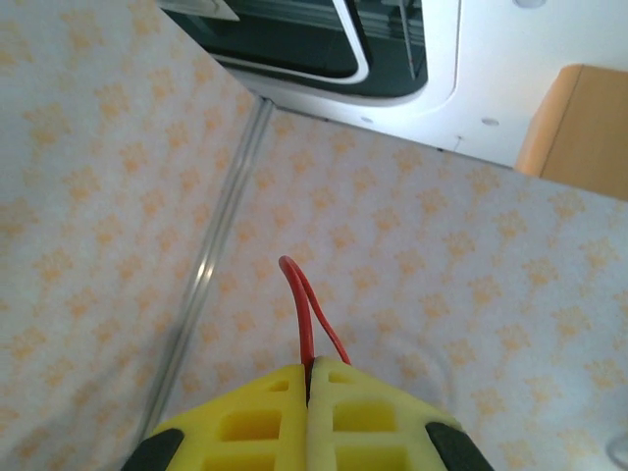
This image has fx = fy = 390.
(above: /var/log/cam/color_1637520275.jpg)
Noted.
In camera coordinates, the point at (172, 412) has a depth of 0.883 m.
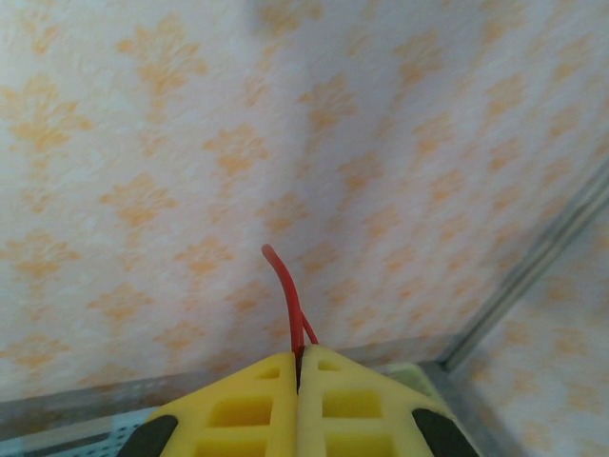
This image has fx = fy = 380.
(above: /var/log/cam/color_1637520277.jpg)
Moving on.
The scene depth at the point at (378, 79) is 0.341 m.
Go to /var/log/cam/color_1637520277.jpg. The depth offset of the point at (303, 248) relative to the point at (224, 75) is 0.156 m.
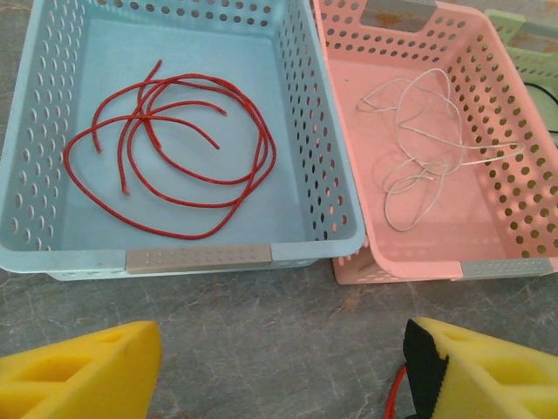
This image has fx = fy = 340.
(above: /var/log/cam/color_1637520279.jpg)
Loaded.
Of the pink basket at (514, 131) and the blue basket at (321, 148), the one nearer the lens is the blue basket.
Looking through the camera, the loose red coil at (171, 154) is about 0.301 m away.
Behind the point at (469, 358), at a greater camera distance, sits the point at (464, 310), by 0.245 m.
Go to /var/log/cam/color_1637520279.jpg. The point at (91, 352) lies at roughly 0.073 m from the camera.
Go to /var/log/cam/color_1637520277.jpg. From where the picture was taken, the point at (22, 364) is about 0.372 m away.
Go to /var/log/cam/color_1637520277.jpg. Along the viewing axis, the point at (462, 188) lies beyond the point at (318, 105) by 0.165 m.
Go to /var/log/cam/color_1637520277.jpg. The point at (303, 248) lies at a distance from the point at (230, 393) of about 0.369 m.
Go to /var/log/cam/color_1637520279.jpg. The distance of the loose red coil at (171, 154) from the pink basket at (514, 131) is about 0.335 m.
